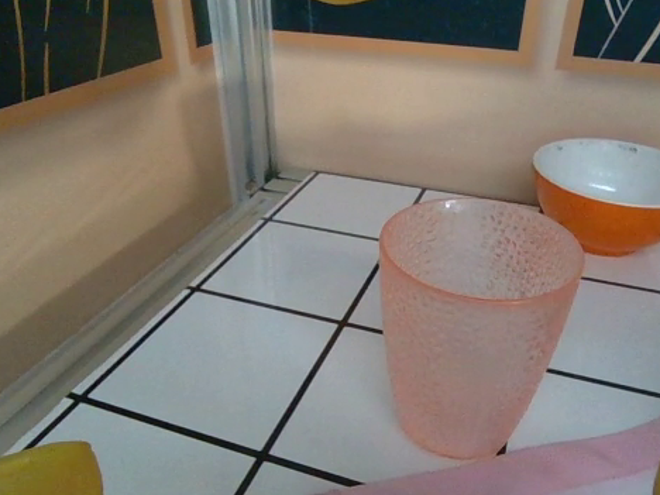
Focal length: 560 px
What distance is the point at (450, 460) from the camera at?
0.238 metres.
I need to know which of the point at (474, 309) and the point at (538, 442) is farther from the camera.
The point at (538, 442).
How far does the camera sit from the point at (346, 4)?
0.476 metres.
What distance separates the point at (17, 459) from the camera?
0.086 metres.
Distance of the point at (90, 425) from the lens?
0.263 metres.
